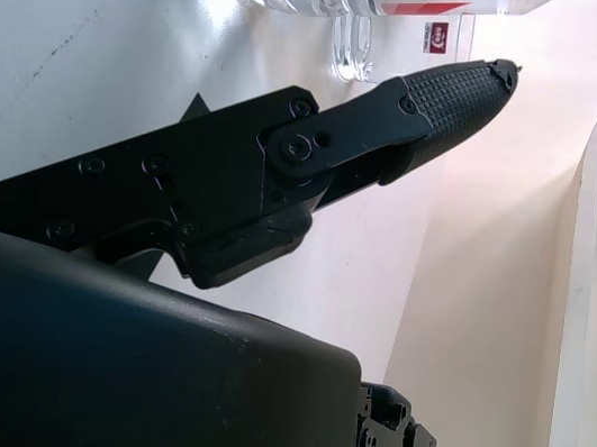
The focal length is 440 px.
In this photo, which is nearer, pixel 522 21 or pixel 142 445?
pixel 142 445

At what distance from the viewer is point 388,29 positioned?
273 mm

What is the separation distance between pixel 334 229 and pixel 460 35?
0.177 meters

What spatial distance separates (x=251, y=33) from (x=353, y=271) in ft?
0.903

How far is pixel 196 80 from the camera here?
18.2 cm

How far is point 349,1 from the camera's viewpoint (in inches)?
7.03

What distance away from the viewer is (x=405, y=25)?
0.864 feet

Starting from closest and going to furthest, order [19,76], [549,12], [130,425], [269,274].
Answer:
1. [130,425]
2. [19,76]
3. [269,274]
4. [549,12]

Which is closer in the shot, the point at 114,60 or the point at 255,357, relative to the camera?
the point at 255,357

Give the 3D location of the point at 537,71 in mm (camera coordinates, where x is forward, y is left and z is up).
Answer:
(884, -493, 314)

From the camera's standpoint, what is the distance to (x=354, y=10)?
0.184m

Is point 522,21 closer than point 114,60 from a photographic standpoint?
No

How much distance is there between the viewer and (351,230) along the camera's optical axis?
413 millimetres

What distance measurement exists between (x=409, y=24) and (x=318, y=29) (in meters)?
0.054

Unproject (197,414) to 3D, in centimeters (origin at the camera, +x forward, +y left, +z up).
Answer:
(6.1, 1.4, -2.7)

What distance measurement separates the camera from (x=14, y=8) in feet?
0.391

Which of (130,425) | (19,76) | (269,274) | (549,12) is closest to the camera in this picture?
(130,425)

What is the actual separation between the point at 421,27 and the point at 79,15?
0.190m

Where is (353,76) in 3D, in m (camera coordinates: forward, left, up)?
(0.303, -0.038, 0.100)

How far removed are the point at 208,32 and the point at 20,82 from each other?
0.265 ft

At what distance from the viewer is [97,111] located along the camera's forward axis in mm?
145

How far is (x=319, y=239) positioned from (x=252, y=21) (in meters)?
0.177

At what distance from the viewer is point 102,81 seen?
14.5cm
